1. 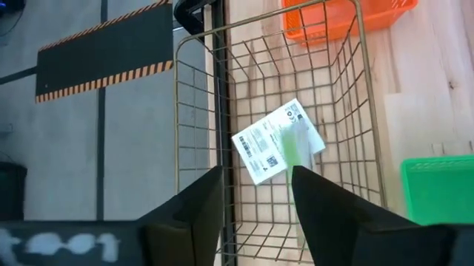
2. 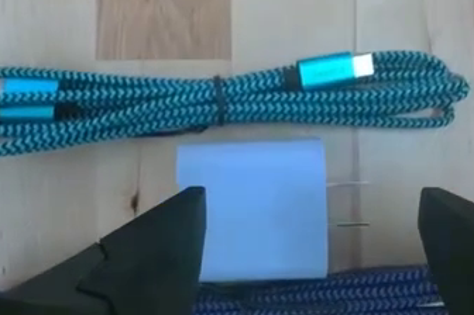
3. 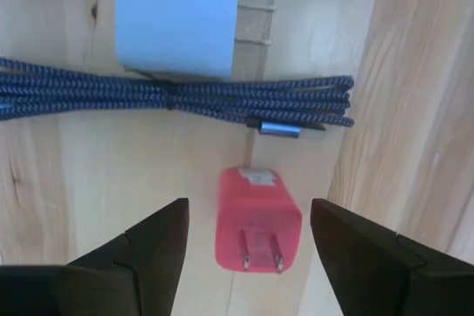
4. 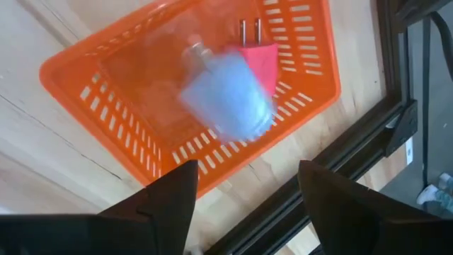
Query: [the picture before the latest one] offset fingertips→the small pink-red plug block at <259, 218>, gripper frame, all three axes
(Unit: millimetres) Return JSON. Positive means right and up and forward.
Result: {"right_mm": 3, "up_mm": -5, "forward_mm": 1}
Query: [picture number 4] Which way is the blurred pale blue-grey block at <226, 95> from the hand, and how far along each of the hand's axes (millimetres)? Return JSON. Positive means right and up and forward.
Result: {"right_mm": -11, "up_mm": 22, "forward_mm": 60}
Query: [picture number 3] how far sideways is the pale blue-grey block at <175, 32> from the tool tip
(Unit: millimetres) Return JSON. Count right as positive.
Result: {"right_mm": -28}
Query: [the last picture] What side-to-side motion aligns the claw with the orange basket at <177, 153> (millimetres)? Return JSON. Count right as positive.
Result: {"right_mm": -52}
